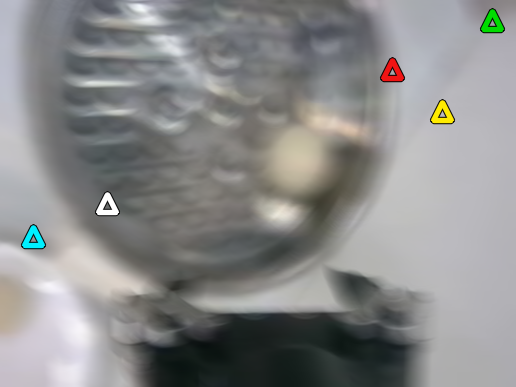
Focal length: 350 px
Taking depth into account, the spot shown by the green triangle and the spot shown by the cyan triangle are 889 mm apart.
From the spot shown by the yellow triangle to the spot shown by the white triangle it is 597 mm.
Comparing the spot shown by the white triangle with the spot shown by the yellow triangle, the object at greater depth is the spot shown by the yellow triangle.
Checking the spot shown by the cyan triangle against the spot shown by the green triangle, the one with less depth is the spot shown by the cyan triangle.
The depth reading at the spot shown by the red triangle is 626 mm.
